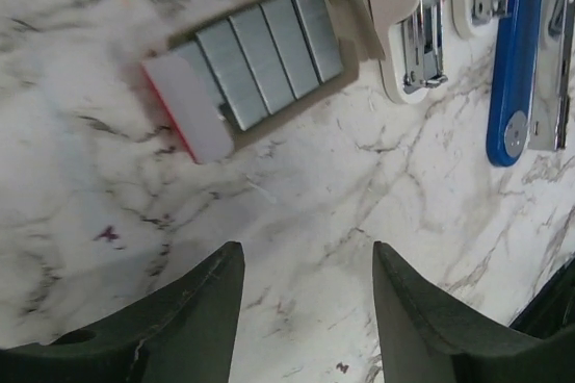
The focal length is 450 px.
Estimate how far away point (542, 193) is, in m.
0.343
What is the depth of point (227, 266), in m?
0.124
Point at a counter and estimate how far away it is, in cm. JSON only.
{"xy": [9, 179], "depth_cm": 11.9}
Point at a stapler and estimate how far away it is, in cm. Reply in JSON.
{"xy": [529, 44], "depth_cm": 26.4}
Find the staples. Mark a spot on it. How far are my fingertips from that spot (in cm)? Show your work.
Where the fingertips would meet: at (306, 252), depth ≈ 14.9 cm
Staples: at (254, 50), depth ≈ 15.2 cm
Ahead = object depth - fingertip depth = 15.2 - 14.9 = 0.3 cm
Right of the fingertips ≈ -1.8 cm
Down from the fingertips ≈ -6.8 cm
Distance = √(ahead² + right² + down²) = √(0.3² + (-1.8)² + (-6.8)²) = 7.0 cm
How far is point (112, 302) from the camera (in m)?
0.143
